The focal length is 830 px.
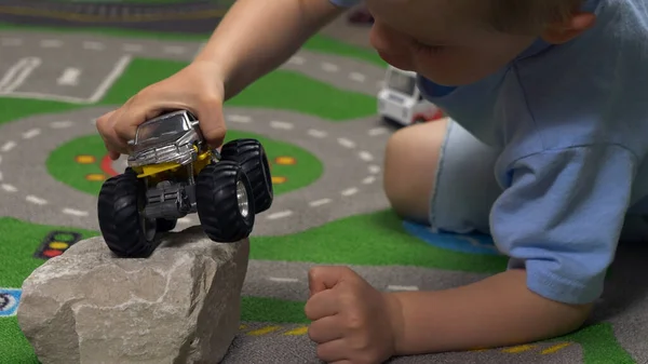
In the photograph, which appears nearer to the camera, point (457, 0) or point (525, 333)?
point (457, 0)

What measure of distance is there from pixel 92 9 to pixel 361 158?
89cm

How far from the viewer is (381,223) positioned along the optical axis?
2.84ft

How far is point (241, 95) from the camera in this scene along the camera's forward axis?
4.10ft

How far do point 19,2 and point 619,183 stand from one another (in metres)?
1.41

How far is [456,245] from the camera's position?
830 millimetres

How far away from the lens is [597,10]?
61 centimetres

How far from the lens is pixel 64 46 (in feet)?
4.71

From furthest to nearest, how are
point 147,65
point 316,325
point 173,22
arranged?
point 173,22 > point 147,65 > point 316,325

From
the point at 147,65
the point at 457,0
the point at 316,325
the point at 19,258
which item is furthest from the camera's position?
the point at 147,65

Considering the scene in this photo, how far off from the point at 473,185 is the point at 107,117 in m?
0.40

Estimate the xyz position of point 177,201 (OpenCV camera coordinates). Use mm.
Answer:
(-97, 13, 549)

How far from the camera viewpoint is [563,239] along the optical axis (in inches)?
24.8

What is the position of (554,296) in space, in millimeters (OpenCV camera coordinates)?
(177, 88, 639)

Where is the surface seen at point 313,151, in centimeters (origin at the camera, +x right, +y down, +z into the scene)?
(-1, -4, 104)

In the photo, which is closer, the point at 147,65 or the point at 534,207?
the point at 534,207

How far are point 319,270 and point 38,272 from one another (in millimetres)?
200

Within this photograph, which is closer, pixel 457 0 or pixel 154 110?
pixel 457 0

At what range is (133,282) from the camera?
531mm

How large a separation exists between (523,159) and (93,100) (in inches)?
29.1

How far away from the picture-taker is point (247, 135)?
1.08 meters

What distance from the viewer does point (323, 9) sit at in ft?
2.44

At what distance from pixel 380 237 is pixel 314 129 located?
0.33 m
